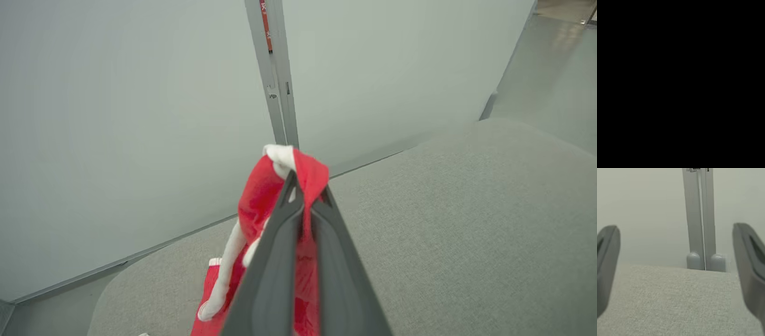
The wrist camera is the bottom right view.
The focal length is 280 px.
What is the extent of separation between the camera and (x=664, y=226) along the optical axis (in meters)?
0.787

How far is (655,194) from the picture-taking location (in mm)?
748

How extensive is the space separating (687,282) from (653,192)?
0.371 m

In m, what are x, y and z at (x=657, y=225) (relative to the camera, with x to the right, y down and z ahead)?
(-0.065, -0.073, 0.790)

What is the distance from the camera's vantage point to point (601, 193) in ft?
2.614

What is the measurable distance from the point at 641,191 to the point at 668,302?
0.438m

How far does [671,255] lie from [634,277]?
355 millimetres

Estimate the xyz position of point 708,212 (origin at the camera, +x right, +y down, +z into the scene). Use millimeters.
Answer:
(72, -102, 729)

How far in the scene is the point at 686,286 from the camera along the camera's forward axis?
438 millimetres

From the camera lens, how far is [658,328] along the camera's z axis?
1.155 ft

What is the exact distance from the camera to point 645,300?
405 mm

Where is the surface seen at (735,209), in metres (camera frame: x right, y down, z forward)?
(0.136, -0.106, 0.703)

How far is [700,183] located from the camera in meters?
0.699

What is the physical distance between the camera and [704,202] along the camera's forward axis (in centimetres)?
71.9

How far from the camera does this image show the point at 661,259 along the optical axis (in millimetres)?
838
